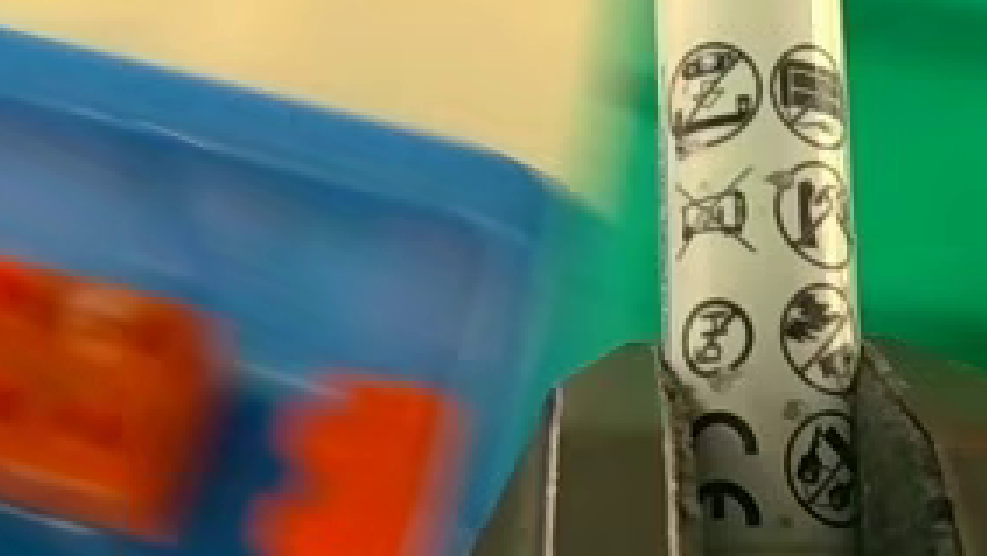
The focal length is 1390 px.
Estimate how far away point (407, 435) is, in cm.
19.0
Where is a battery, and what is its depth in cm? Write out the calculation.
Location: (750, 253)
Endpoints: (664, 268), (857, 264)
Size in pixels = √((857 − 664)² + (268 − 264)²) = 193 px
Actual size ≈ 1.3 cm
Depth = focal length × actual size / size in pixels = 1390 × 1.3 / 193 = 9.4 cm
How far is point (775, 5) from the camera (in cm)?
10.1
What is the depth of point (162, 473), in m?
0.191
